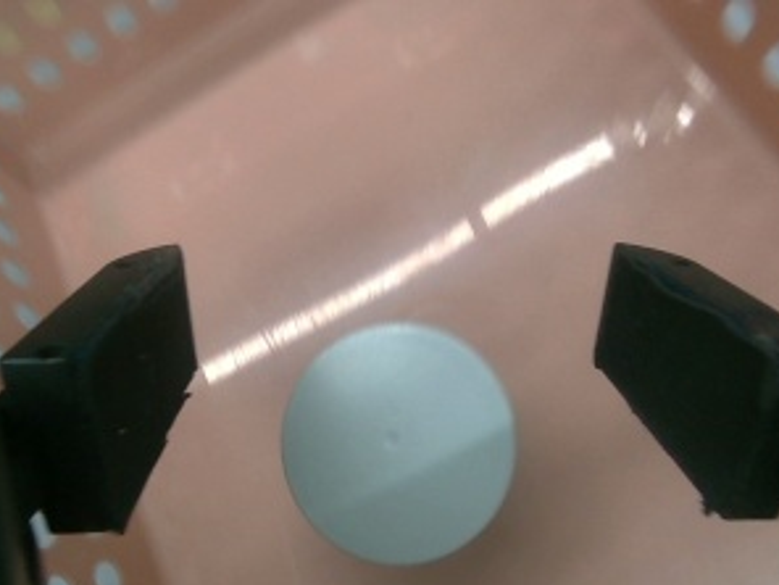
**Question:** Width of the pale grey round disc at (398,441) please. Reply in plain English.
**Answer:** For the pale grey round disc at (398,441), the width is 3.9 centimetres.

